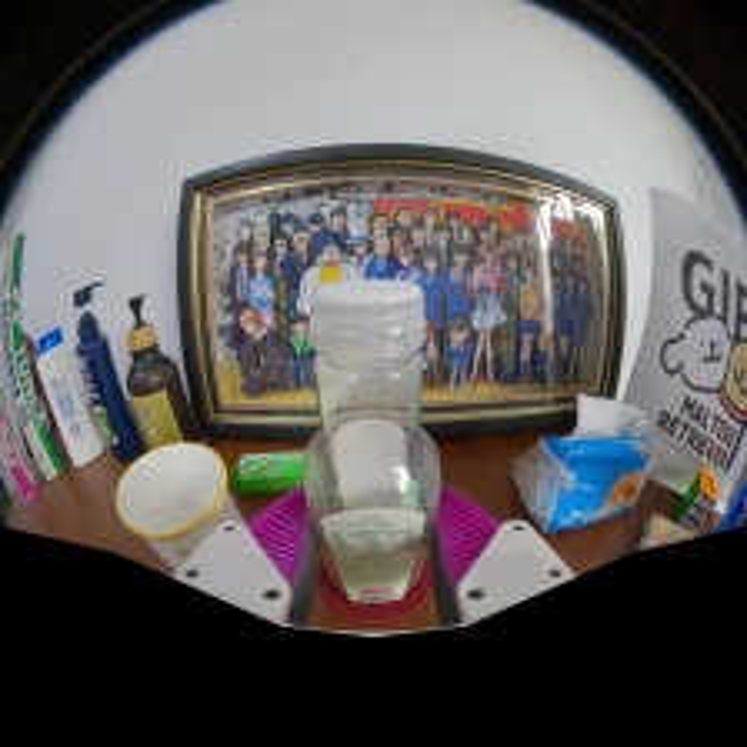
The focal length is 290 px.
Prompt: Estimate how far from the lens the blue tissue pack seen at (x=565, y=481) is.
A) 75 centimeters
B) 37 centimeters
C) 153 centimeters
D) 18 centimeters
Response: D

